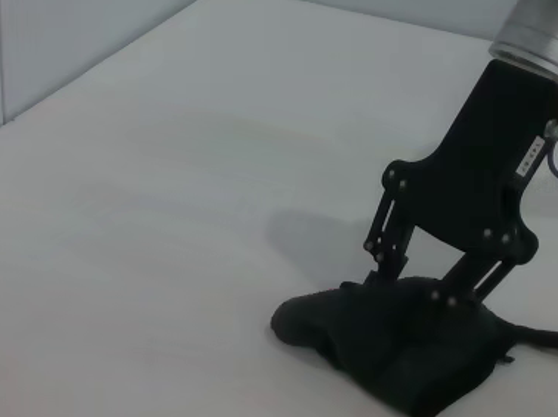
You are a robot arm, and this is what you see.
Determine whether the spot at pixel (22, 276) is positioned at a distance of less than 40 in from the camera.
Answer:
yes
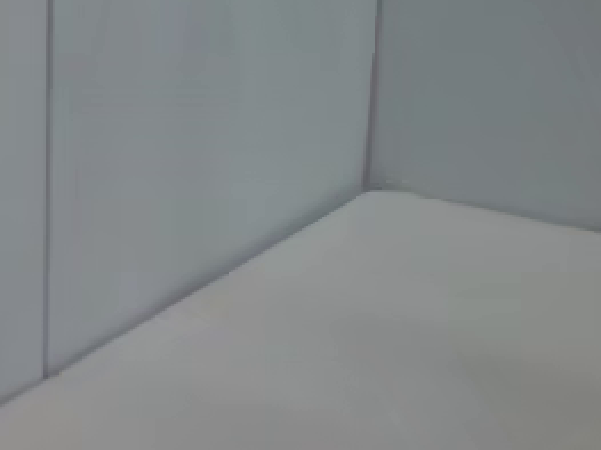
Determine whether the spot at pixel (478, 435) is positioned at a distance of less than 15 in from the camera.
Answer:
no
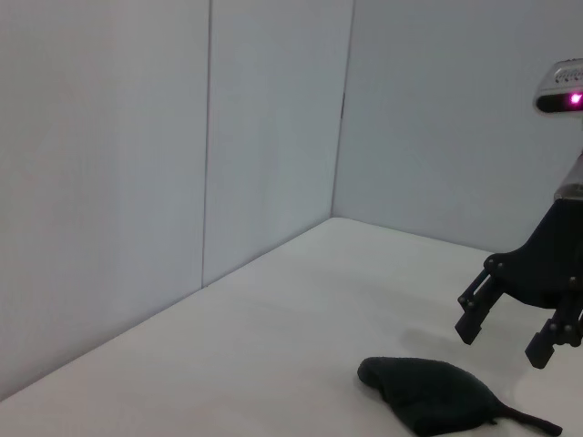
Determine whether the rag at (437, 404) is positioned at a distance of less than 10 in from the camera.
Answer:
no
